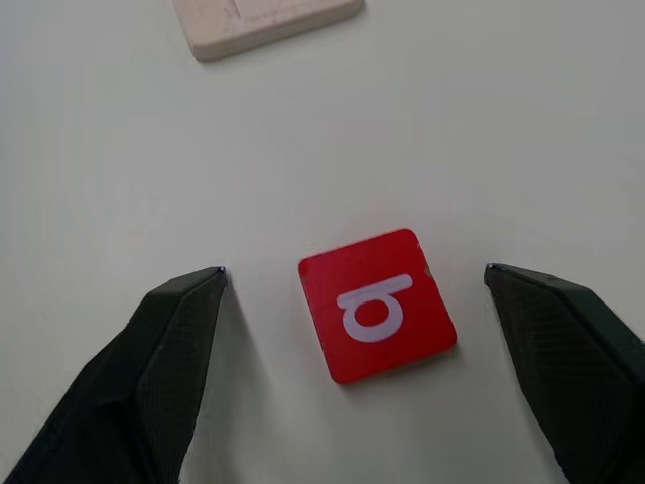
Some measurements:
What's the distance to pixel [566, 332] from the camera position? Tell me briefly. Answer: The estimated depth of pixel [566, 332] from the camera is 7.0 cm.
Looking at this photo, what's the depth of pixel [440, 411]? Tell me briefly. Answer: In camera coordinates, pixel [440, 411] has a depth of 9.6 cm.
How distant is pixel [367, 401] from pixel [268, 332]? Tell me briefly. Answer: As the crow flies, pixel [268, 332] to pixel [367, 401] is 3.0 cm.
